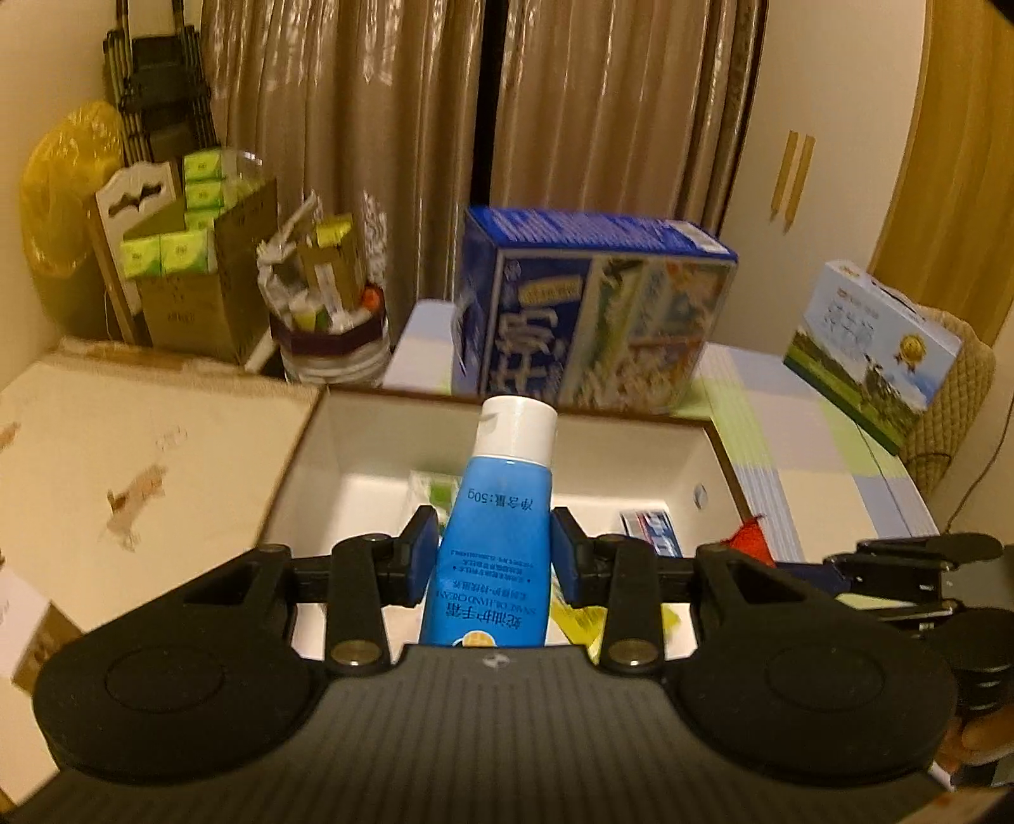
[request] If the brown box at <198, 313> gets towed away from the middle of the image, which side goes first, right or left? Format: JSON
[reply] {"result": "left"}
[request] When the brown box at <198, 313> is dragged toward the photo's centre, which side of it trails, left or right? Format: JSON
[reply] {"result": "left"}
